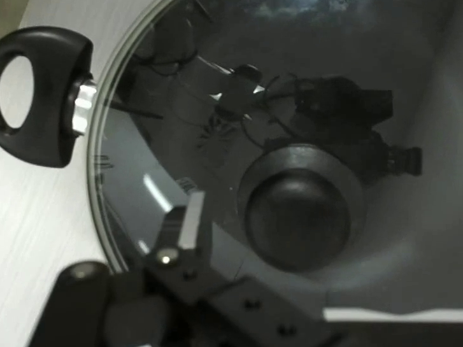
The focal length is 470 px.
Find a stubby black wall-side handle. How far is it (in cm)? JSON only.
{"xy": [58, 48], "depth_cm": 25.7}
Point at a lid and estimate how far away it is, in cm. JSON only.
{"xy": [332, 80], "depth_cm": 23.9}
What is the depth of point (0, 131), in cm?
27.4
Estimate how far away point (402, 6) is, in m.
0.221
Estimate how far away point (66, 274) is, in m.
0.106
